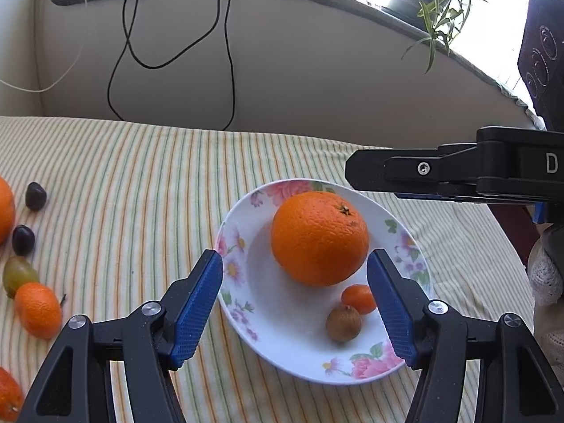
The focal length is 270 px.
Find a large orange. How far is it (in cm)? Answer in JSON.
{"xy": [319, 233], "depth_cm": 17.3}
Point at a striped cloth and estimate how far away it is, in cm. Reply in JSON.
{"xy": [139, 197], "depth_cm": 21.3}
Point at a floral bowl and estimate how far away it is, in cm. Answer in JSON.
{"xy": [278, 313], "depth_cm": 17.3}
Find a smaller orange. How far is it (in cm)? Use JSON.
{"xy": [357, 295], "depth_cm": 18.7}
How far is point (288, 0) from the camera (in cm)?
37.8
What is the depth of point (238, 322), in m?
0.140
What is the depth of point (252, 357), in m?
0.153
